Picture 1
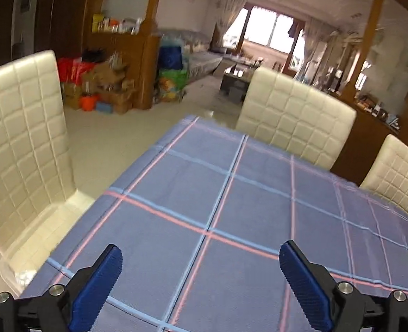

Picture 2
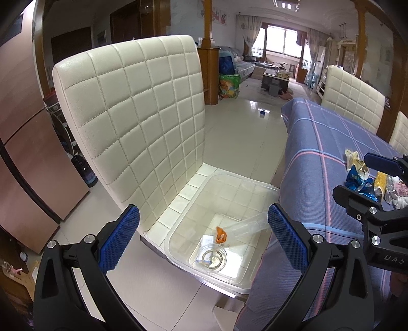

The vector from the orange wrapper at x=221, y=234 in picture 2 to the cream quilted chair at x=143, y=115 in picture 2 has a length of 0.365 metres.
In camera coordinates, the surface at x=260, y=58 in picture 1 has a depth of 5.200 metres.
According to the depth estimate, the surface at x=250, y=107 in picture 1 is 0.713 metres from the camera.
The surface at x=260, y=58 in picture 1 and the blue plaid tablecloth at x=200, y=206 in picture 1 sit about 5.866 metres from each other.
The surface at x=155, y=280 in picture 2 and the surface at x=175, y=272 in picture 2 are 0.130 metres apart.
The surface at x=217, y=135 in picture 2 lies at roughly 1.646 metres from the camera.
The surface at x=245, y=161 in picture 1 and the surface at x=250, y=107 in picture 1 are 0.271 metres apart.
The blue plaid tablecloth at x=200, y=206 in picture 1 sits 0.377 metres from the camera.
